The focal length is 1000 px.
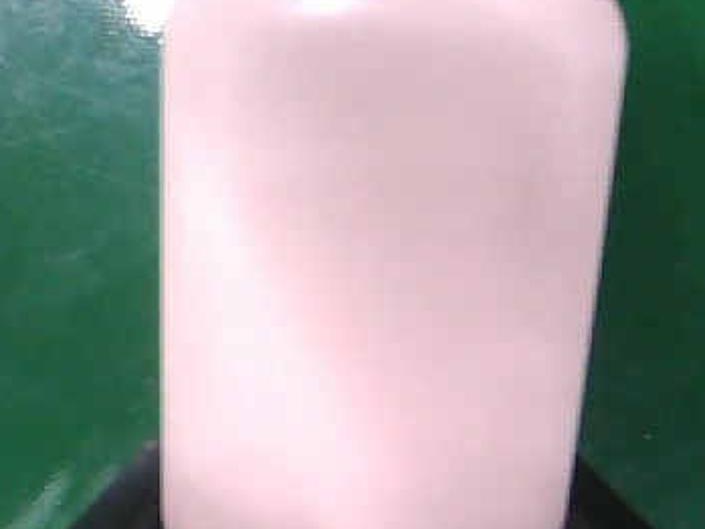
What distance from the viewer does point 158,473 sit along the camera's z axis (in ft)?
0.362

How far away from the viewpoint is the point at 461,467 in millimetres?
97

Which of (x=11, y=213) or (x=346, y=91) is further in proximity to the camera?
(x=11, y=213)

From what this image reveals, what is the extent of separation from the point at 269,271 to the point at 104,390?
0.140 meters

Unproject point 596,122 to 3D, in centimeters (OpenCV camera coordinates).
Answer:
(2.2, -1.3, 9.1)

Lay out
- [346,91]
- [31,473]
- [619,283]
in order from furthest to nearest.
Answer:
1. [31,473]
2. [619,283]
3. [346,91]

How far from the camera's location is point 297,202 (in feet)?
0.288

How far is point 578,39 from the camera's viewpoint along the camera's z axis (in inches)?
3.44

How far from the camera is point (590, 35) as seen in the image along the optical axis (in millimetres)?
89

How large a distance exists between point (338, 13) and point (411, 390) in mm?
35

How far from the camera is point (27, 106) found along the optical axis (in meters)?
0.202

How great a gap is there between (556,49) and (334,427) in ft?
0.130

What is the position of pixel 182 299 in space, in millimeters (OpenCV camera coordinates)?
(-16, 3, 96)

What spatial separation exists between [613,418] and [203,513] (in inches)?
5.27

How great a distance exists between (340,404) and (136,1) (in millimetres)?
128

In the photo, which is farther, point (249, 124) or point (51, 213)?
point (51, 213)

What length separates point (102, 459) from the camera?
0.224 meters

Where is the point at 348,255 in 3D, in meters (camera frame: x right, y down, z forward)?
(0.000, -0.001, 0.089)

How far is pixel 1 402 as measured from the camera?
0.221m

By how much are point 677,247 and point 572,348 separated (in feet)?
0.367

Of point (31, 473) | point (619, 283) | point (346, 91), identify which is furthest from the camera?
point (31, 473)

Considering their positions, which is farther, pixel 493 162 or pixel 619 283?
pixel 619 283

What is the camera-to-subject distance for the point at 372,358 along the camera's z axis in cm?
9.2
